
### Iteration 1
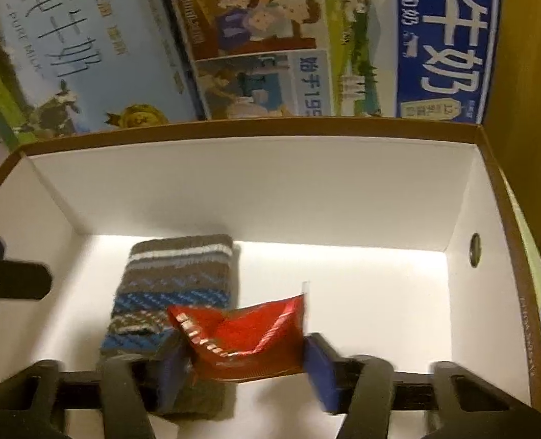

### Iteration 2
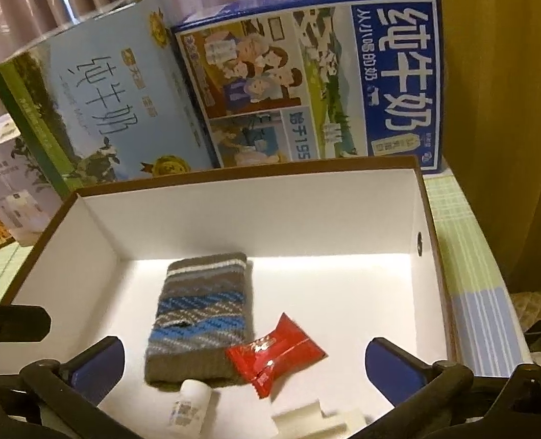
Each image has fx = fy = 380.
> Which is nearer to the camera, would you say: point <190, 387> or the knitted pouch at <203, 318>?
Point <190, 387>
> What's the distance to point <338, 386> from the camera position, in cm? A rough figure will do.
28 centimeters
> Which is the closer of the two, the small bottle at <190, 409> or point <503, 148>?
The small bottle at <190, 409>
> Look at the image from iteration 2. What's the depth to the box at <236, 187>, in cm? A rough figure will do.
34 centimeters
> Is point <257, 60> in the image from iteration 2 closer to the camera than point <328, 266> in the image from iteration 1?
Nope
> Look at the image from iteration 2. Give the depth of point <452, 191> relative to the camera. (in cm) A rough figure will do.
42 centimeters
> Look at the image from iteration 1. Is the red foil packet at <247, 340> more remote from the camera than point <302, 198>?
Nope
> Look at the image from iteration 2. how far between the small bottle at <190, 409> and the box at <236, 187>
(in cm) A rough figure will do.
19 centimeters
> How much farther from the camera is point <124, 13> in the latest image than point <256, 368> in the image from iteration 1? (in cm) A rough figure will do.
18 centimeters
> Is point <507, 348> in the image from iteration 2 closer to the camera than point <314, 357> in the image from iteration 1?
Nope
